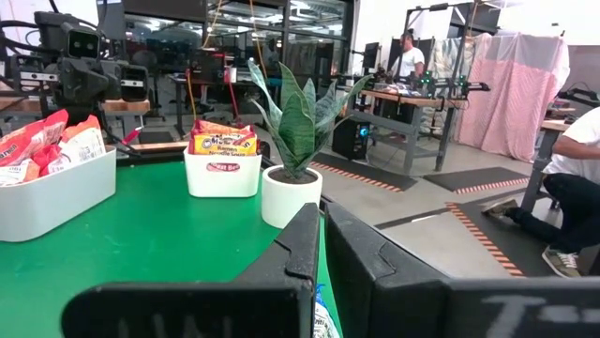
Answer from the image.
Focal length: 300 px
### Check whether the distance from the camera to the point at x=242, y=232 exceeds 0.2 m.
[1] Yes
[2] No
1

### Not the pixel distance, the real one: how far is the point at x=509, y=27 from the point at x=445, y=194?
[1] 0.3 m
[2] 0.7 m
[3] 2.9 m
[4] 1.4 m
3

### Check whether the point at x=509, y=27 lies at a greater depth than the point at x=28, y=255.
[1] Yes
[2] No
1

